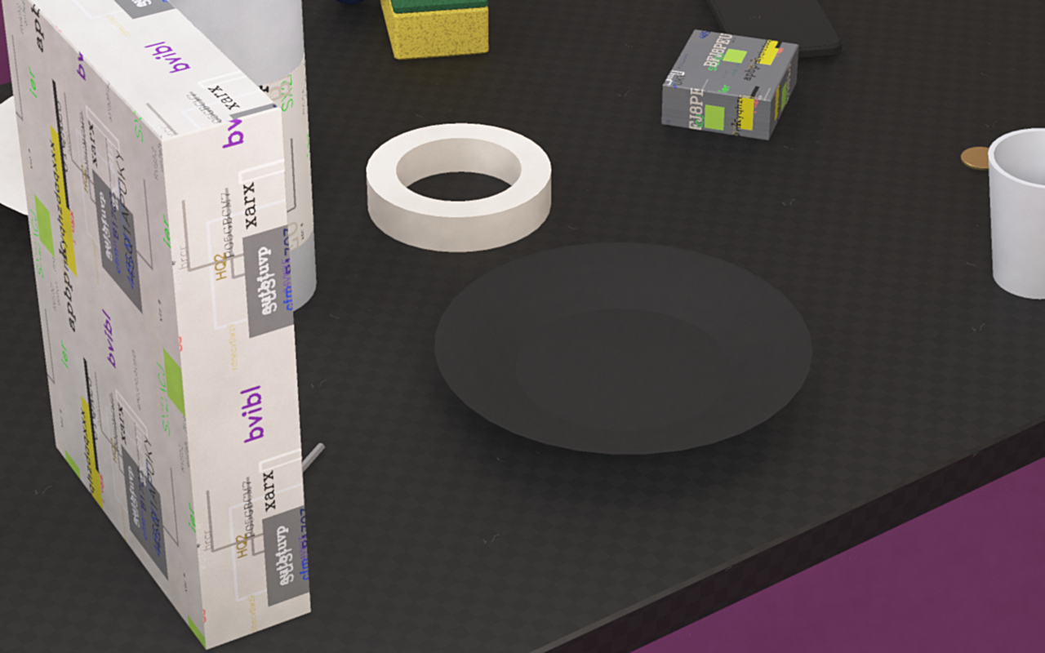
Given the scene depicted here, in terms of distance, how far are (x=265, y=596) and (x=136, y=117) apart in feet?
0.860

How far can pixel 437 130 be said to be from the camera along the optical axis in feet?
5.423

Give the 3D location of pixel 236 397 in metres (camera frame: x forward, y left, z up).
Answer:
(1.216, 0.130, -0.032)

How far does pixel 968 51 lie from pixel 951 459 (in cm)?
46.1

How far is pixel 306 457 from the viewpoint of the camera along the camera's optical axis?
1406 millimetres

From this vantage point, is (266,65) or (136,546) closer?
(136,546)

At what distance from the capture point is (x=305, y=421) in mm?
1439

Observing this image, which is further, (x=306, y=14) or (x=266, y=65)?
(x=306, y=14)

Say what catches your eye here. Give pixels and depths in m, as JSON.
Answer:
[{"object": "coin", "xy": [976, 157], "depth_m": 1.667}, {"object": "box", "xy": [166, 299], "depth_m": 1.182}]

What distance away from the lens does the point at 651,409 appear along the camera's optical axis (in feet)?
4.727

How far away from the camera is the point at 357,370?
1.479 meters

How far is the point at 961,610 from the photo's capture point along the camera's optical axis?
7.738ft

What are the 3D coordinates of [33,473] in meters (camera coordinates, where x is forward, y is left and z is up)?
(1.401, 0.255, -0.077)

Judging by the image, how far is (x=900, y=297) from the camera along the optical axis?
1539 millimetres

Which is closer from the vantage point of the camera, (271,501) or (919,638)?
(271,501)

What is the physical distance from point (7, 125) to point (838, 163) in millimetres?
520

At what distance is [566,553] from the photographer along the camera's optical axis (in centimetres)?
134.4

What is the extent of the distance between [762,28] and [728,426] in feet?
1.540
